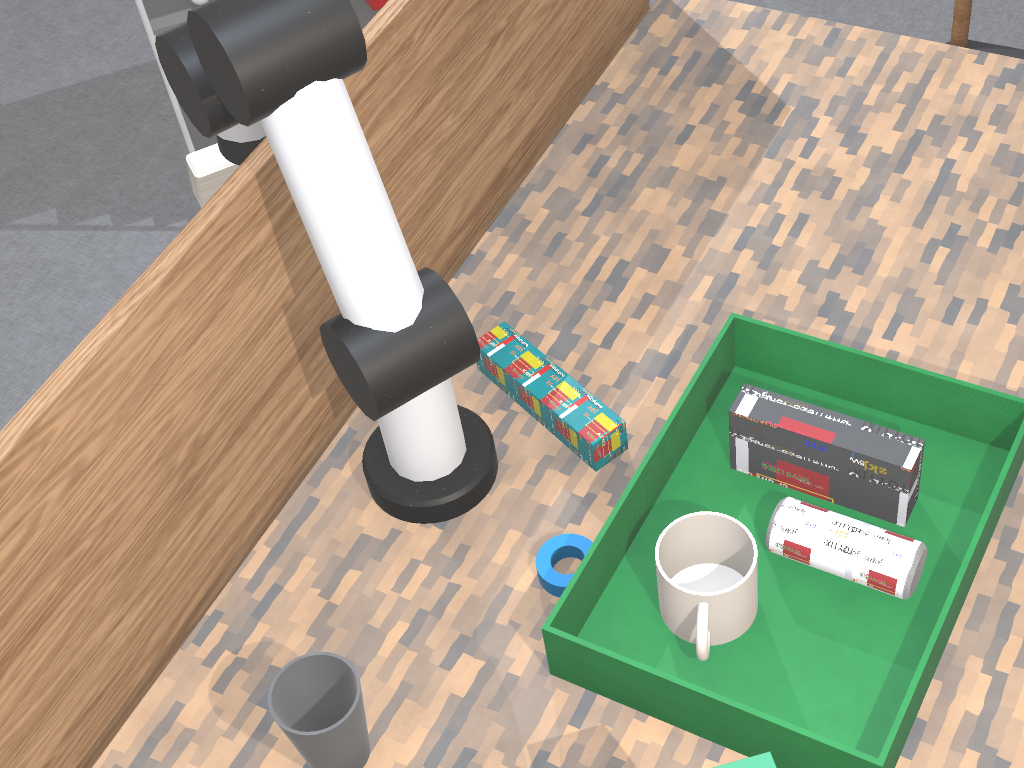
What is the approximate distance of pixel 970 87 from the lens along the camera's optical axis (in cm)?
182.2

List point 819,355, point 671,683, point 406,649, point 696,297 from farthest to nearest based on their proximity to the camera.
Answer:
point 696,297
point 819,355
point 406,649
point 671,683

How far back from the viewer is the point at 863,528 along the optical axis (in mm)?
1367

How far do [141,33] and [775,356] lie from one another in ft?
8.583

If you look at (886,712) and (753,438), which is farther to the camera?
(753,438)

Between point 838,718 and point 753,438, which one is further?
point 753,438

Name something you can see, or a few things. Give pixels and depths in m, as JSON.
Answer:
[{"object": "box", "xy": [825, 454], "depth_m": 1.404}, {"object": "can", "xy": [846, 547], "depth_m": 1.360}]

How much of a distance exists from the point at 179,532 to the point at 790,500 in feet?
1.843

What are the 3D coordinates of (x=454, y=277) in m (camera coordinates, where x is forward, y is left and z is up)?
(1.717, 0.064, 0.118)

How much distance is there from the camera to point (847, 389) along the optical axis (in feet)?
4.981

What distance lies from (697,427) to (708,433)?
0.012m

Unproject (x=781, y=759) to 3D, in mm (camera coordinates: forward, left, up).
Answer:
(1270, -221, -308)

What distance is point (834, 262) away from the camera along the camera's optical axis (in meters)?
1.661

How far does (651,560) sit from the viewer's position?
143.4 centimetres

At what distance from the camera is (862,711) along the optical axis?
130.8cm

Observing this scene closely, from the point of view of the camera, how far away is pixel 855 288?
1.633 m

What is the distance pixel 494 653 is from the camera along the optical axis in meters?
1.392

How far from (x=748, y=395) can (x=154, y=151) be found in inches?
90.36
